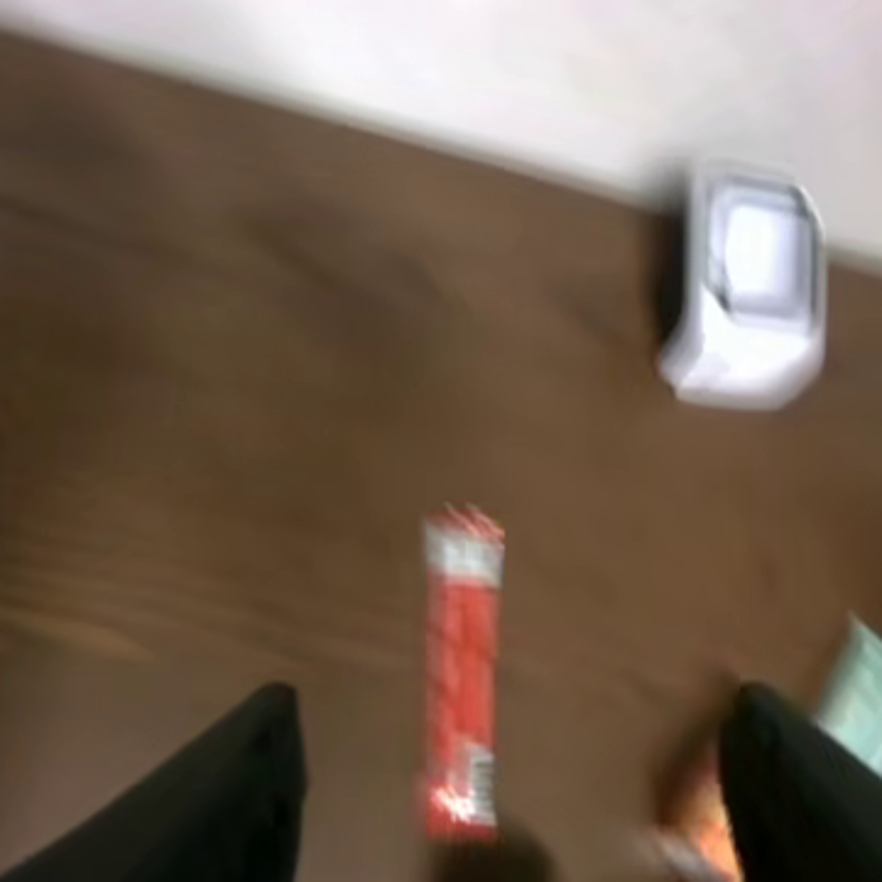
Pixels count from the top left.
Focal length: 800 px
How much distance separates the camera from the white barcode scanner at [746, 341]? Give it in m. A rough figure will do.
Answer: 0.48
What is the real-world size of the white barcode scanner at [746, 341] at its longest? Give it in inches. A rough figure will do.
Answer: 6
